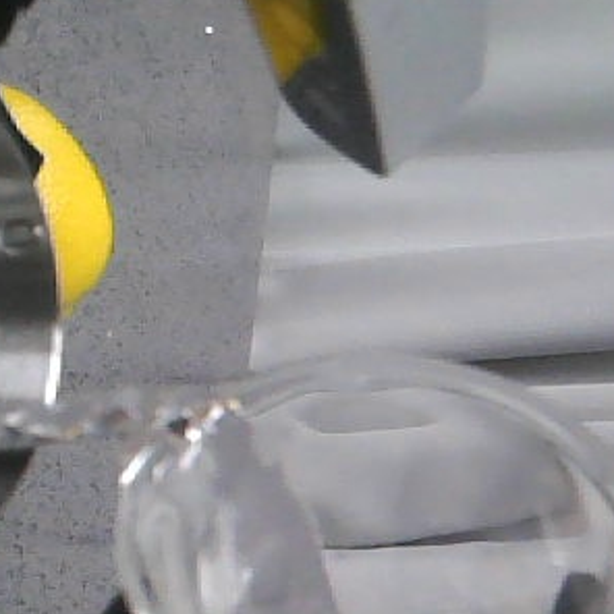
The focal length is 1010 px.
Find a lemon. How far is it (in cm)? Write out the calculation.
Pixel: (69, 185)
Edges: (43, 104), (94, 285)
Size in pixels = √((94 − 43)² + (285 − 104)²) = 188 px
Physical size ≈ 6.4 cm
Depth = focal length × physical size / size in pixels = 1010 × 6.4 / 188 = 34.4 cm
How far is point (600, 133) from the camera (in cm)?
78.1
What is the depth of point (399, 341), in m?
0.720
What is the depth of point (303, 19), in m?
0.117
